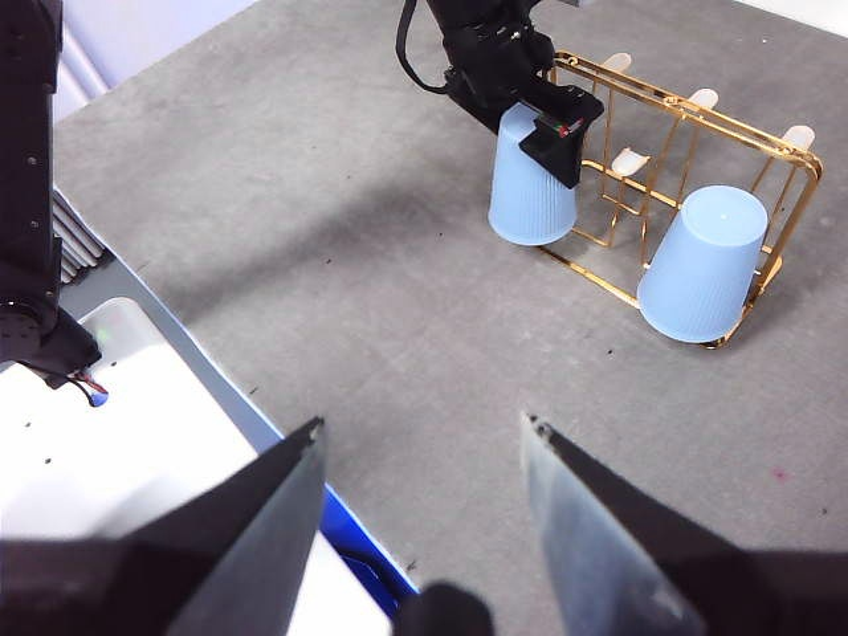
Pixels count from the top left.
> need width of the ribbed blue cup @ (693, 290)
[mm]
69
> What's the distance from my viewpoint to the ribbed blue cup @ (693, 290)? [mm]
442
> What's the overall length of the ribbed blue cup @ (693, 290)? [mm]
125
